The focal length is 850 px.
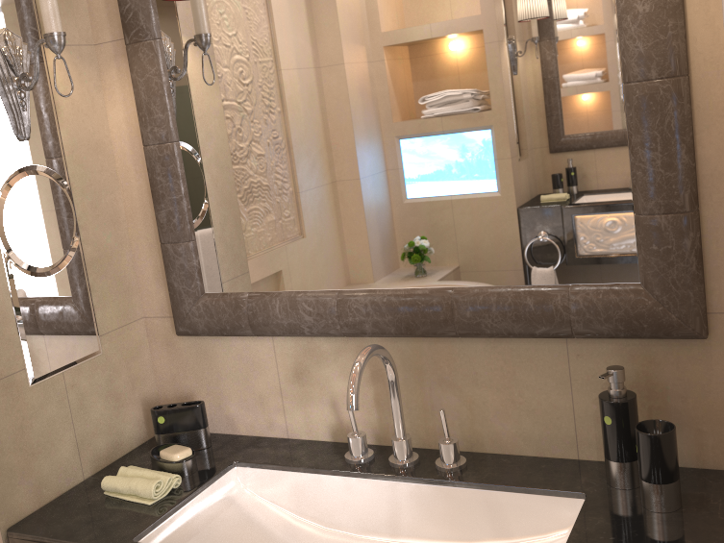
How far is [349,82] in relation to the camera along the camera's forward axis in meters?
1.62

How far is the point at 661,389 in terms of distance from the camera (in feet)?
5.01

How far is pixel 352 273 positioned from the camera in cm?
172

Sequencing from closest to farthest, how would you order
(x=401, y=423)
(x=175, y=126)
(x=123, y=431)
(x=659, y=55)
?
1. (x=659, y=55)
2. (x=401, y=423)
3. (x=175, y=126)
4. (x=123, y=431)

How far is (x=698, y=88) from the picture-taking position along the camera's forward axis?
138 cm

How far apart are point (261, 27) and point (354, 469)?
35.4 inches

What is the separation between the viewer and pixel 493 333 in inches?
63.3

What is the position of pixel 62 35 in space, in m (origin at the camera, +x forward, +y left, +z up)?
(1.60, 0.57, 0.45)

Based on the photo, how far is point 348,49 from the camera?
5.28 feet

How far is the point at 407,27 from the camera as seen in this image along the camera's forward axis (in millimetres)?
1549

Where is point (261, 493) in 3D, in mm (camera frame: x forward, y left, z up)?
(1809, 213, -467)

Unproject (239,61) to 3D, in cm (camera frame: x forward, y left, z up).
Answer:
(172, 25, 43)

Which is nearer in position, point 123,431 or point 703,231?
point 703,231

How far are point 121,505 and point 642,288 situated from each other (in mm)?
1067

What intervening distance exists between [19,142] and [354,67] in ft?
2.27

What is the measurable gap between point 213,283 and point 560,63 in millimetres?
880

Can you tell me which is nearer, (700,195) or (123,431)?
(700,195)

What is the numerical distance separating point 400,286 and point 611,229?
422mm

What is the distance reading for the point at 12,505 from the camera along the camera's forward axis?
65.7 inches

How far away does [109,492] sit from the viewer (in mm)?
1743

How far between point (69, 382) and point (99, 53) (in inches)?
28.9

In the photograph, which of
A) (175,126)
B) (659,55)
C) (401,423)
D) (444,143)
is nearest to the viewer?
(659,55)

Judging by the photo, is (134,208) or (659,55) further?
(134,208)
